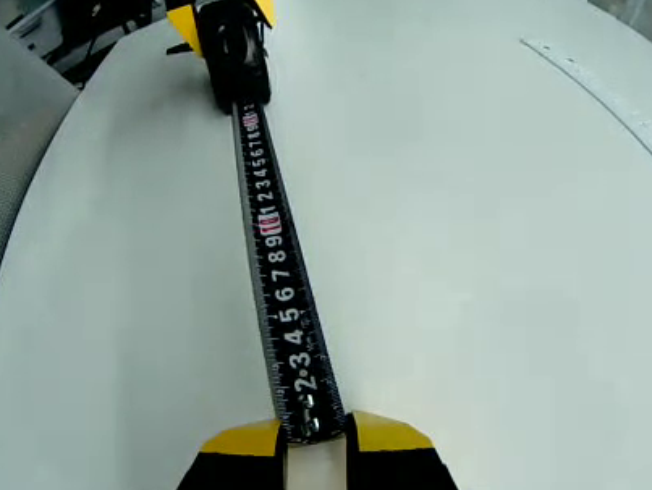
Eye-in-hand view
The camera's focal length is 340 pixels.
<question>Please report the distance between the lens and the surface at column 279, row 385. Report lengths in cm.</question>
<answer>roughly 11.5cm</answer>
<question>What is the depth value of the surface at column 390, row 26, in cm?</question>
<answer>roughly 33.4cm</answer>
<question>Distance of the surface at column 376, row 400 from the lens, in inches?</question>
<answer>roughly 5.0in</answer>
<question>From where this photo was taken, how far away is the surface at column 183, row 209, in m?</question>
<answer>roughly 0.197m</answer>
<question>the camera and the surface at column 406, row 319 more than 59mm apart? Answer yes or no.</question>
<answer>yes</answer>
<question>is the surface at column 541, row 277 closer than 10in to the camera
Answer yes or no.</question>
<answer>yes</answer>
